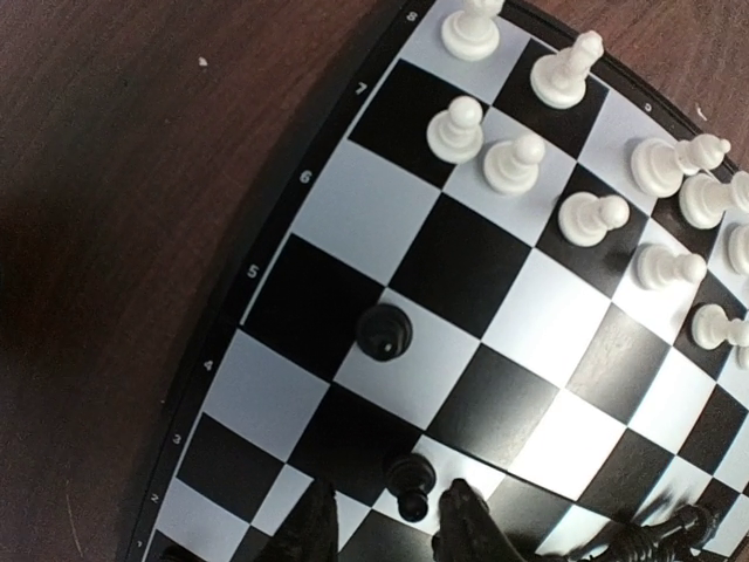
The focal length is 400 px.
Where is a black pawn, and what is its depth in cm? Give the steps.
Position in the image: (383, 327)
Opposite edges: (368, 355), (400, 309)
Apparent size = √((400 - 368)² + (355 - 309)²) = 56 px
Actual size ≈ 1.5 cm
Distance = focal length · actual size / apparent size = 400 · 1.5 / 56 = 10.7 cm
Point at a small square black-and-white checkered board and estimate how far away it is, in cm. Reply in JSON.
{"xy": [552, 385], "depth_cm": 11.2}
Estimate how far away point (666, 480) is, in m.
0.114
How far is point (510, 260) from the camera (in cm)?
11.0
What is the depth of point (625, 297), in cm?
11.0
